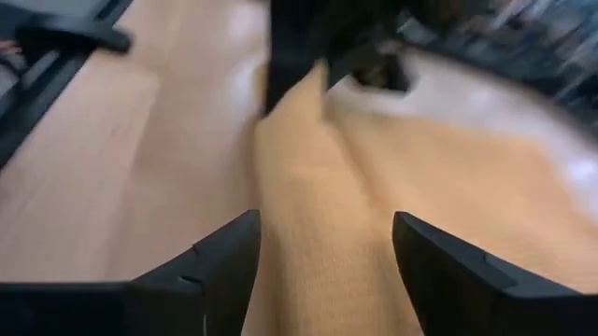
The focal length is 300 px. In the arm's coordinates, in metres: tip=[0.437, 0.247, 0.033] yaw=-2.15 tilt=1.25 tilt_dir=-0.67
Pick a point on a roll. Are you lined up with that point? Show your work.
Roll: at (308, 234)
Where the gripper would land, going straight down: (312, 251)
Offset right in the picture ≈ -0.001 m
Offset up in the picture ≈ 0.008 m
Picture right, in the arm's axes = (cos(yaw), sin(yaw)) = (cos(-2.15), sin(-2.15)) = (-0.547, -0.837)
Picture up, in the arm's axes = (-sin(yaw), cos(yaw)) = (0.837, -0.547)
Move = offset right * picture right + offset up * picture up = -0.001 * (-0.547, -0.837) + 0.008 * (0.837, -0.547) = (0.007, -0.004) m
Goal = tip + move = (0.437, 0.247) + (0.007, -0.004) = (0.444, 0.243) m
Distance to move = sqrt(0.007^2 + (-0.004)^2) = 0.008 m
Lined up (within 0.02 m)? 0.008 < 0.02, so yes
